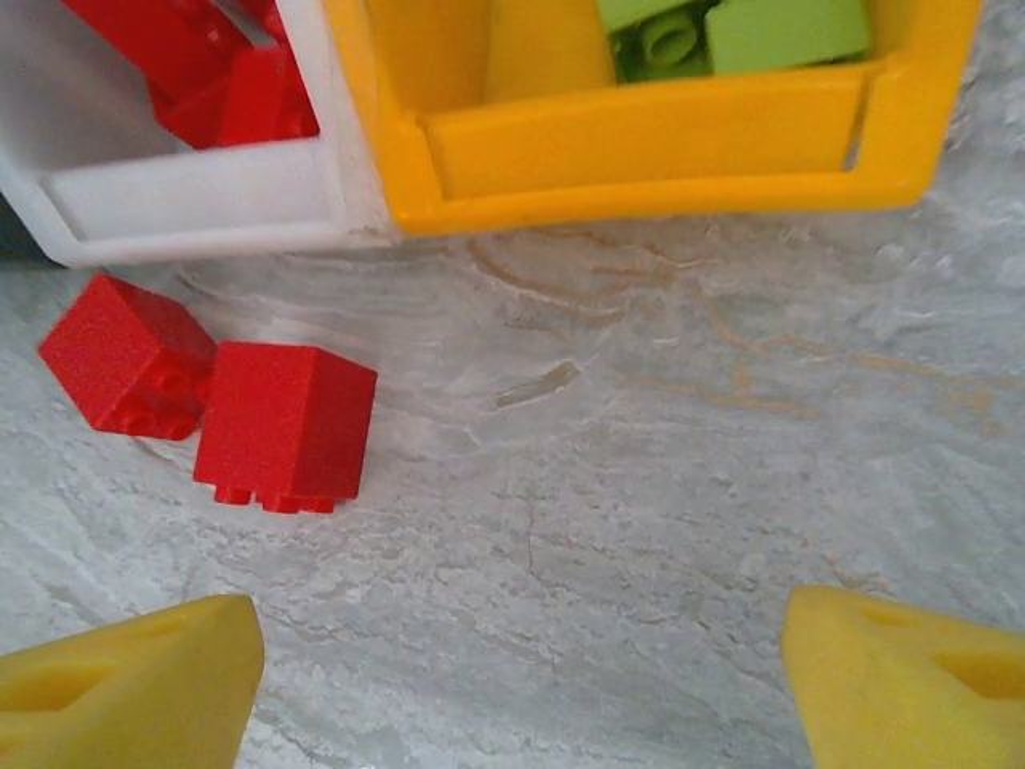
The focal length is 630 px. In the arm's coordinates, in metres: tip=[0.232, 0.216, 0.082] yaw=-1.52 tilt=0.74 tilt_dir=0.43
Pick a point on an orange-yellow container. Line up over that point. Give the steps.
Orange-yellow container: at (844, 135)
Where the gripper would land: (609, 586)
Offset right in the picture ≈ 0.059 m
Offset up in the picture ≈ 0.088 m
Picture right, in the arm's axes = (cos(yaw), sin(yaw)) = (cos(-1.52), sin(-1.52)) = (0.051, -0.999)
Picture up, in the arm's axes = (-sin(yaw), cos(yaw)) = (0.999, 0.051)
Move = offset right × picture right + offset up × picture up = 0.059 × (0.051, -0.999) + 0.088 × (0.999, 0.051) = (0.091, -0.054) m
New position = tip + move = (0.232, 0.216) + (0.091, -0.054) = (0.323, 0.162) m
Length of the move = √(0.091² + (-0.054)²) = 0.106 m
Lined up already (within 0.02 m)? 0.106 ≥ 0.02, so no
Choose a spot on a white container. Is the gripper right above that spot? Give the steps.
White container: at (104, 188)
Where the gripper would land: (609, 586)
Offset right in the picture ≈ -0.128 m
Offset up in the picture ≈ 0.110 m
Picture right, in the arm's axes = (cos(yaw), sin(yaw)) = (cos(-1.52), sin(-1.52)) = (0.051, -0.999)
Picture up, in the arm's axes = (-sin(yaw), cos(yaw)) = (0.999, 0.051)
Move = offset right × picture right + offset up × picture up = -0.128 × (0.051, -0.999) + 0.110 × (0.999, 0.051) = (0.103, 0.133) m
New position = tip + move = (0.232, 0.216) + (0.103, 0.133) = (0.335, 0.349) m
Length of the move = √(0.103² + 0.133²) = 0.168 m
Lined up (within 0.02 m)? 0.168 ≥ 0.02, so no
